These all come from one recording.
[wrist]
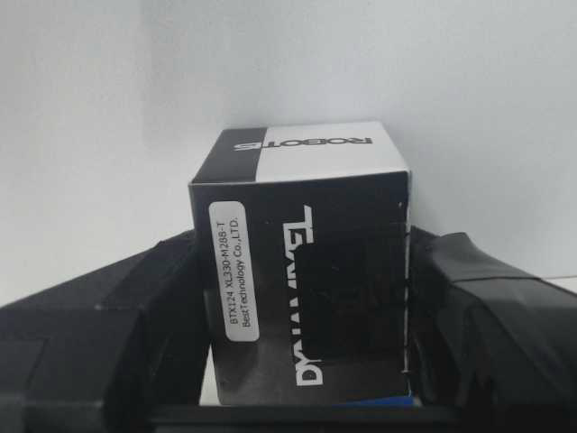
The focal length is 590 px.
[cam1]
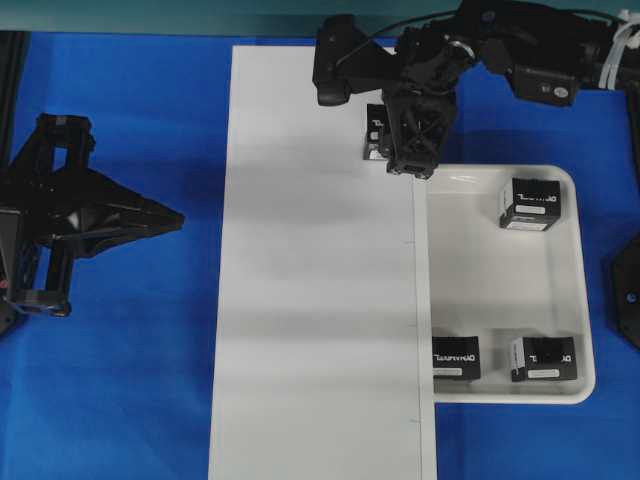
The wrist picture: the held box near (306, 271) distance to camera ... 133 millimetres
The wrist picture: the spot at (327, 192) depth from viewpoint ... 126 millimetres
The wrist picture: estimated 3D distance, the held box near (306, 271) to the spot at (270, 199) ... 19 millimetres
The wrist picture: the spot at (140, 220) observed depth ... 185 millimetres
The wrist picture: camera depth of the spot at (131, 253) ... 189 millimetres
